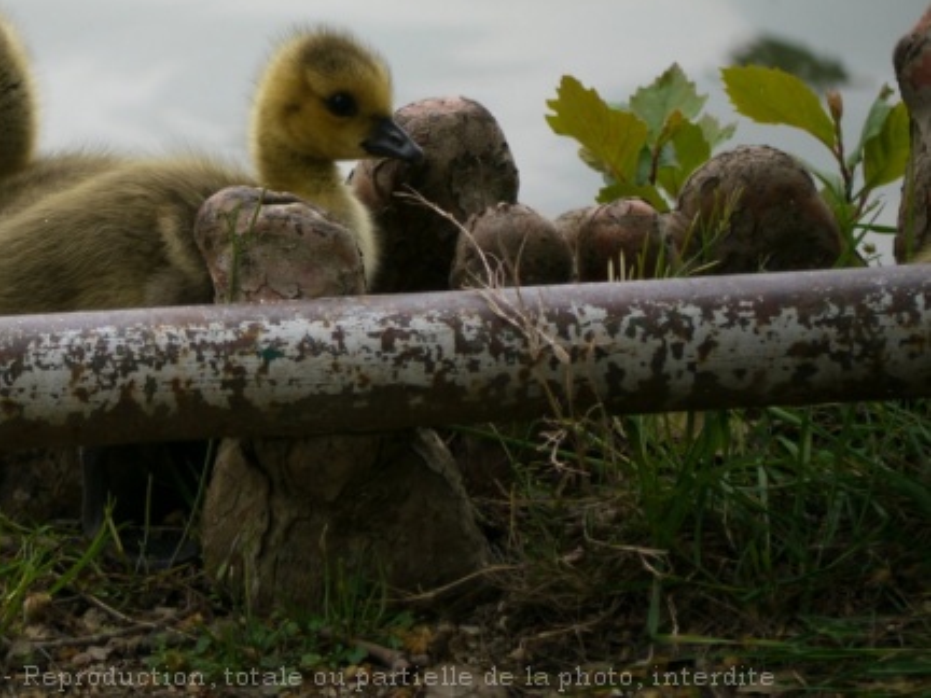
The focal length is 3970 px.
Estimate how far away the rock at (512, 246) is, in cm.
715.6
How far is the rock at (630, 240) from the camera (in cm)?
753.5
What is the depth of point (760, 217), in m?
7.437
